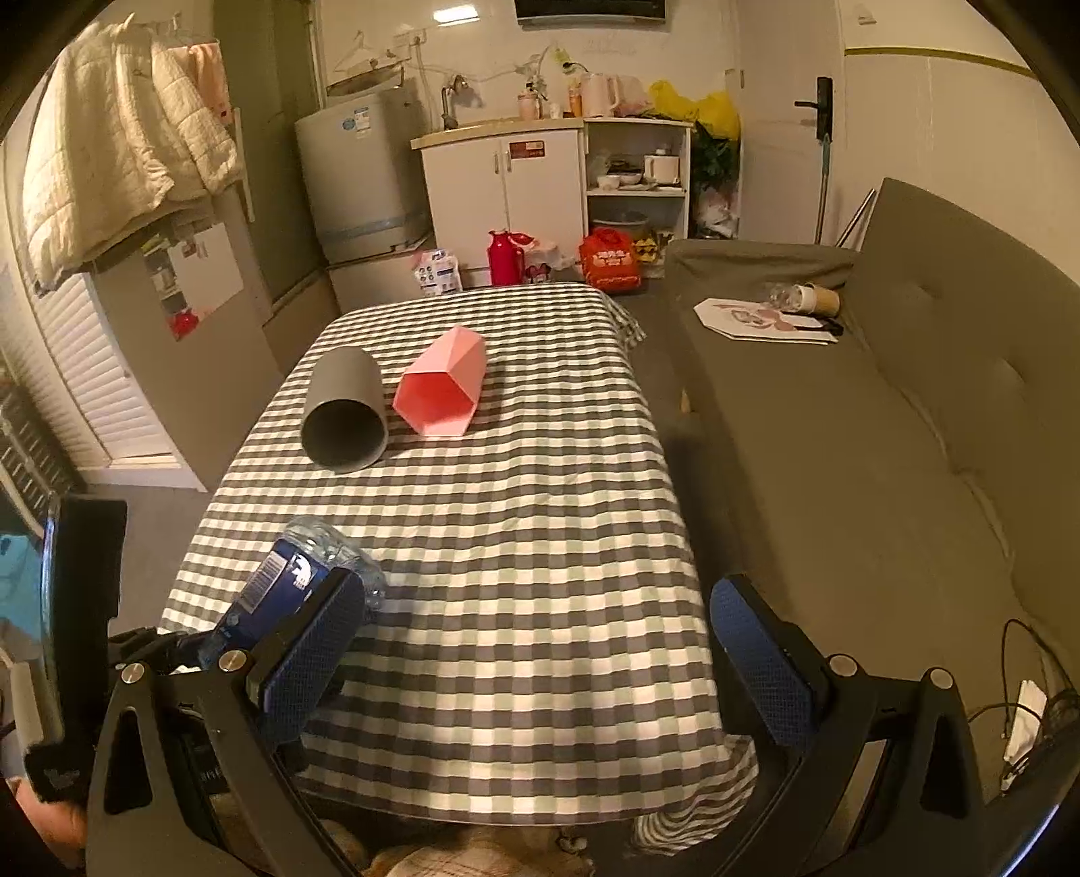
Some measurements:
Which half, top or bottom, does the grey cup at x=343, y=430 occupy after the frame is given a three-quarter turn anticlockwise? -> Top.
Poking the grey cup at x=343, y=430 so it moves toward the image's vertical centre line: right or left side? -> Left.
